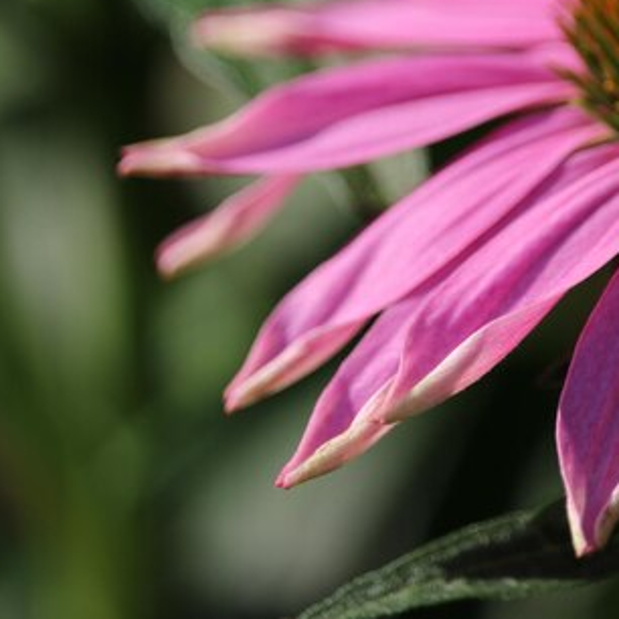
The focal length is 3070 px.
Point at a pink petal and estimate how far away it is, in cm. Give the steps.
Location: (355, 116)
Edges: (120, 164), (569, 83)
Size in the image = sqrt((569 - 120)**2 + (164 - 83)**2) = 456 px
Physical size ~ 3.3 cm
Distance = focal length * physical size / size in the image = 3070 * 3.3 / 456 = 22.2 cm
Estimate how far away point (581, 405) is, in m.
0.192
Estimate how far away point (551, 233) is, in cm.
20.4
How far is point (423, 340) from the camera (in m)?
0.194
